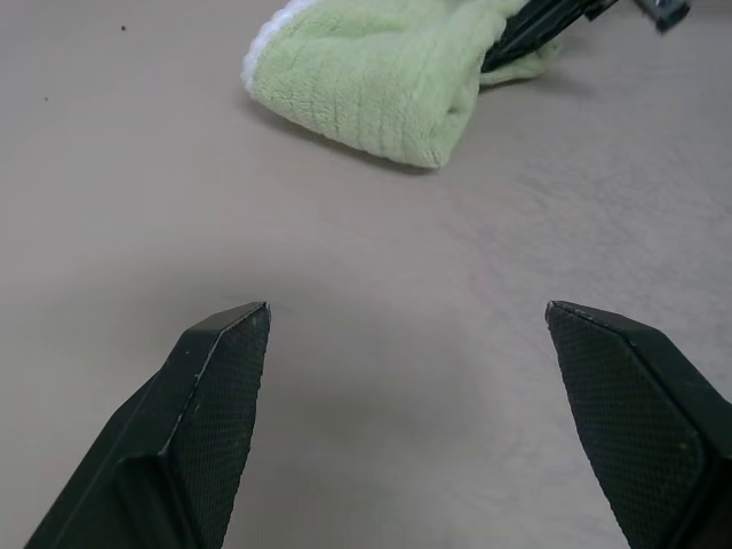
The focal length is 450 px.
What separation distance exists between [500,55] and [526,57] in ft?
0.059

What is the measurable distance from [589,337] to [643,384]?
1.7cm

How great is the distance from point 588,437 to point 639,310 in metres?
0.100

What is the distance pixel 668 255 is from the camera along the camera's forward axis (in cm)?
17.7

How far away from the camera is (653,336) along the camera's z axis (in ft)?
0.245

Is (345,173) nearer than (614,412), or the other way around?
(614,412)

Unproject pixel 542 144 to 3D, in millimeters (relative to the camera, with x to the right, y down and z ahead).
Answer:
(83, -62, 211)

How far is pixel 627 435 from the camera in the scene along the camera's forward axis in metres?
0.072

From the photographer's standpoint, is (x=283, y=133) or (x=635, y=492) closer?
(x=635, y=492)

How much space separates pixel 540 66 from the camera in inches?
9.23

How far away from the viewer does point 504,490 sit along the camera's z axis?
0.128 m

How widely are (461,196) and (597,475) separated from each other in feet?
0.437

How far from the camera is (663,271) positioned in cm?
17.3

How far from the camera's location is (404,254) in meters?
0.180

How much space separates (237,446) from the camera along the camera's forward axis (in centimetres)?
7.9

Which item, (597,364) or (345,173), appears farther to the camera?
(345,173)

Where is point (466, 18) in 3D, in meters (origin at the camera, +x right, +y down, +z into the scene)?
(0.044, -0.113, 0.197)

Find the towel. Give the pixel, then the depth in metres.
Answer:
(367, 81), 0.192 metres
